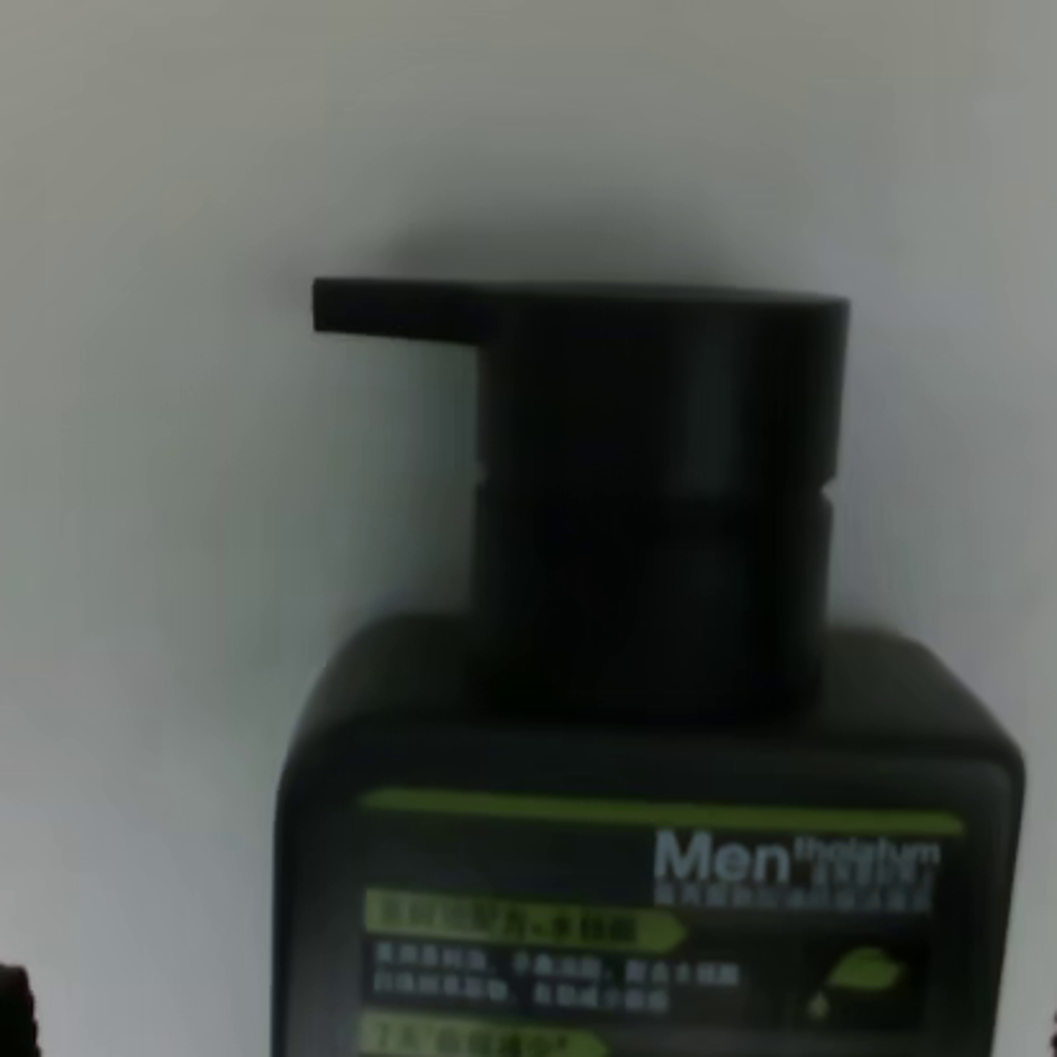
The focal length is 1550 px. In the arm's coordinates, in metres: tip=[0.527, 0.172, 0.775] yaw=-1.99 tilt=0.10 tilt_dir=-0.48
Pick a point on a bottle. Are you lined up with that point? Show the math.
Bottle: at (645, 976)
Spot straight below the gripper: (542, 942)
Offset right in the image ≈ 0.008 m
Offset up in the image ≈ -0.004 m
Image right, in the arm's axes = (cos(yaw), sin(yaw)) = (cos(-1.99), sin(-1.99)) = (-0.407, -0.913)
Image up, in the arm's axes = (-sin(yaw), cos(yaw)) = (0.913, -0.407)
Move = offset right × image right + offset up × image up = 0.008 × (-0.407, -0.913) + (-0.004) × (0.913, -0.407) = (-0.007, -0.006) m
New position = tip + move = (0.527, 0.172) + (-0.007, -0.006) = (0.520, 0.166) m
Distance to move = √((-0.007)² + (-0.006)²) = 0.009 m
Lined up (within 0.02 m)? 0.009 < 0.02, so yes
